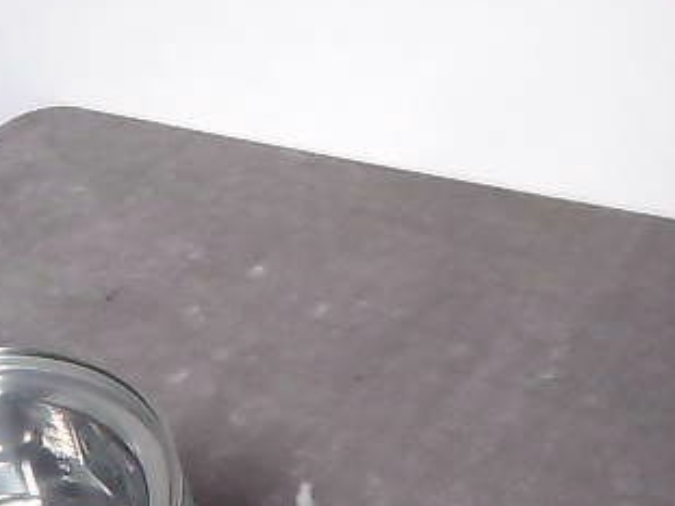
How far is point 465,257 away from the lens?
2.570ft

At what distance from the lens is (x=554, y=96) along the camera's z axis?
81.4 cm

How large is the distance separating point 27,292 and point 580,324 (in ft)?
1.427

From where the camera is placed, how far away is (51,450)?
49.0 cm

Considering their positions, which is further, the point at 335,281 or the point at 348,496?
the point at 335,281

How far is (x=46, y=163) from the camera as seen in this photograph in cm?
98.2

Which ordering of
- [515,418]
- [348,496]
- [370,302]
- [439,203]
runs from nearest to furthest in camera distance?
[348,496] → [515,418] → [370,302] → [439,203]

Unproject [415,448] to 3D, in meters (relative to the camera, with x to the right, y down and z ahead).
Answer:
(0.049, 0.122, 0.606)

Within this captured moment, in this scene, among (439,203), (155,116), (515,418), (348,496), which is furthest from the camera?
(155,116)

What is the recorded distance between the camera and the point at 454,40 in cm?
83.5

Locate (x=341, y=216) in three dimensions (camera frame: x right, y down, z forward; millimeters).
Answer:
(4, -32, 855)

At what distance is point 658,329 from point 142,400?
1.284 ft

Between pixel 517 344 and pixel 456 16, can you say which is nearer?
pixel 517 344

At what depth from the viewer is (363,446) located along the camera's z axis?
0.612 metres

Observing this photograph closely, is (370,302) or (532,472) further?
(370,302)

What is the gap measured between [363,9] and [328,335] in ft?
1.009

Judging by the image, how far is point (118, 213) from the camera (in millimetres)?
888

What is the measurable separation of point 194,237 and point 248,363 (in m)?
0.187

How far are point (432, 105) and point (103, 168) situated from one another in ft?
1.082

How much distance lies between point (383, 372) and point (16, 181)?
0.471 metres

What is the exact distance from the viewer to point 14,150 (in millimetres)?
1013

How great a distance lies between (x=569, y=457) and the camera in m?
0.590

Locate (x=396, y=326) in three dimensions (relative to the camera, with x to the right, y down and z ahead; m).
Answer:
(0.043, 0.054, 0.713)
